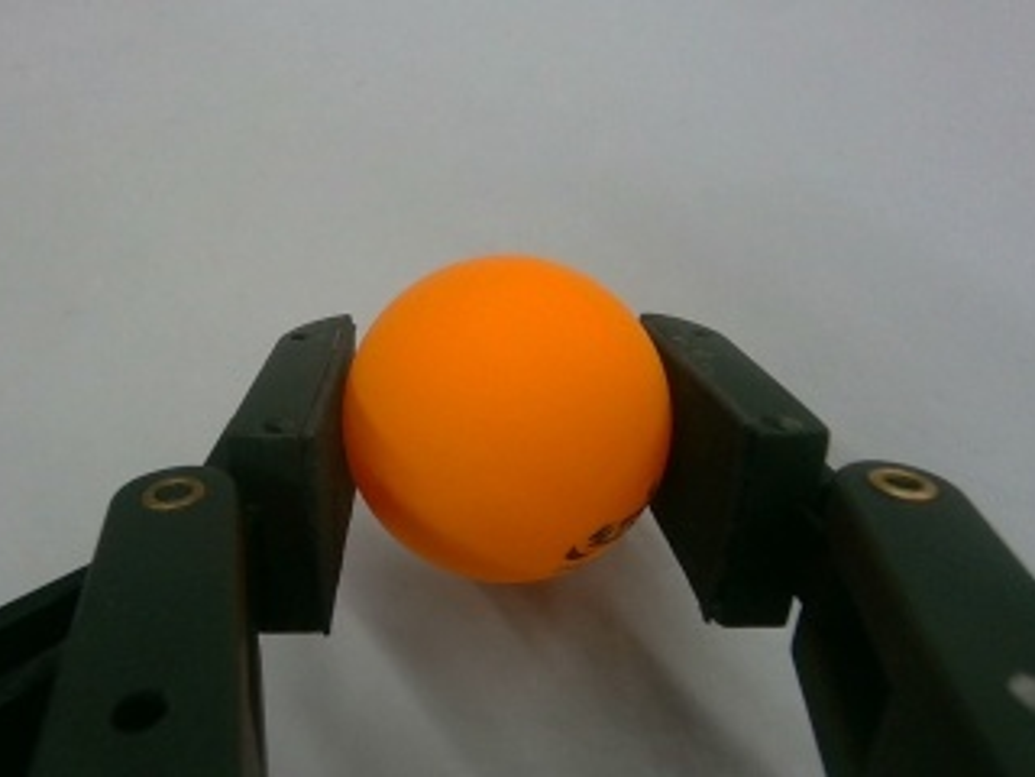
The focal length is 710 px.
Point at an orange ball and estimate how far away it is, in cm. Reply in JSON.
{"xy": [506, 412], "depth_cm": 7.9}
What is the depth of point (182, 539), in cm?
6.6
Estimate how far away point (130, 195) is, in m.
0.168
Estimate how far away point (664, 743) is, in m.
0.099
